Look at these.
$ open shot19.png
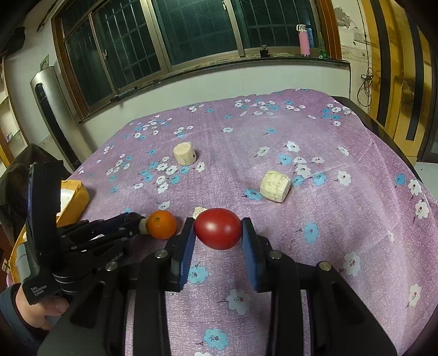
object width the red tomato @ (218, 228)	3 cm
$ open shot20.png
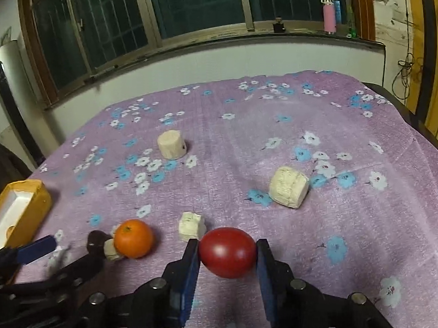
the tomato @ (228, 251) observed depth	10 cm
